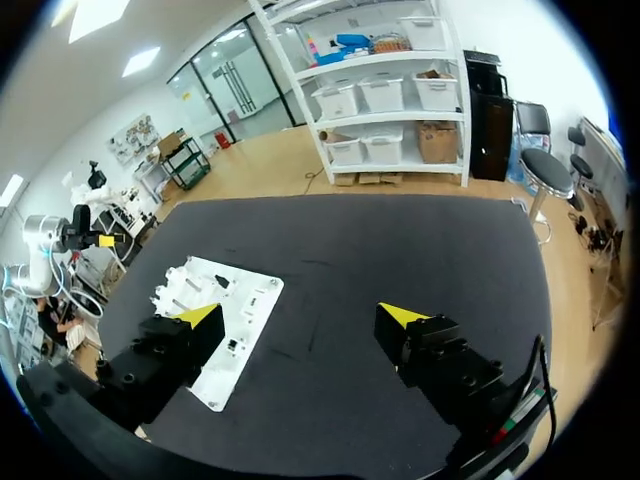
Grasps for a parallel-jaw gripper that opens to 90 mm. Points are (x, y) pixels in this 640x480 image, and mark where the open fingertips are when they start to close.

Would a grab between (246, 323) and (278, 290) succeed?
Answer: Yes

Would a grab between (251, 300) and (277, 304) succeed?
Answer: Yes

